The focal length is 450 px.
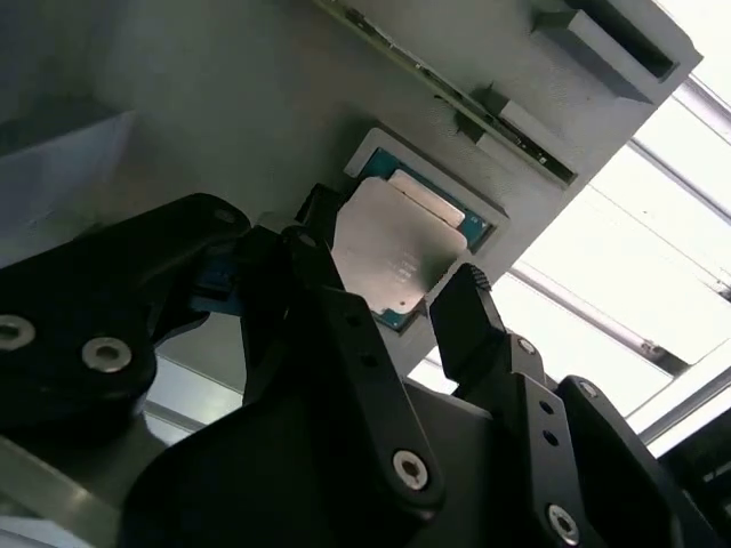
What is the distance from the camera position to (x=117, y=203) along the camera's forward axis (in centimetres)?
16.5

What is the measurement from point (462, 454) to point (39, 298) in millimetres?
73

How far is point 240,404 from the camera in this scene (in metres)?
0.221

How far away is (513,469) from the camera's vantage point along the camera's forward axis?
0.255ft

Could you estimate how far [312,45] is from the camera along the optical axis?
0.138 m

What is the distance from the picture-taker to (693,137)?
6.15 inches

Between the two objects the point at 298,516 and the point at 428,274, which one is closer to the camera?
the point at 298,516

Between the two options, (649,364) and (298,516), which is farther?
(649,364)

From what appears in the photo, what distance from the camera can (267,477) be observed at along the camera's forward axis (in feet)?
0.207

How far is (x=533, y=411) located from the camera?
91 mm

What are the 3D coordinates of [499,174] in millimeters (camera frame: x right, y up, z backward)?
(46, 33, -155)

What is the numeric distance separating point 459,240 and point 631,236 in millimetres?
75

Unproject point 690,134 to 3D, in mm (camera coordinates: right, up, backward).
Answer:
(114, 48, -156)

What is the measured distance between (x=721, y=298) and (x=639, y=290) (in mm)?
35

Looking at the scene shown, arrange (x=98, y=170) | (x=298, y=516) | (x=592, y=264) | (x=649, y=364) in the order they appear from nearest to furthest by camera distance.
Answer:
(x=298, y=516) → (x=98, y=170) → (x=592, y=264) → (x=649, y=364)

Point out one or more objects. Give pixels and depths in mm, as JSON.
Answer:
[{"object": "cpu", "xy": [400, 240], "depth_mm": 153}]

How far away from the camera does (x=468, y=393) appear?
0.381 ft

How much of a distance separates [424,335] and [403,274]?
0.133 feet
